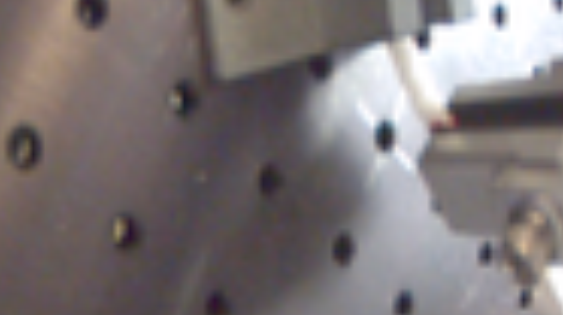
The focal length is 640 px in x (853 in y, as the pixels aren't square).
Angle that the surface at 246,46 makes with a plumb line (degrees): 88
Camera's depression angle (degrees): 58
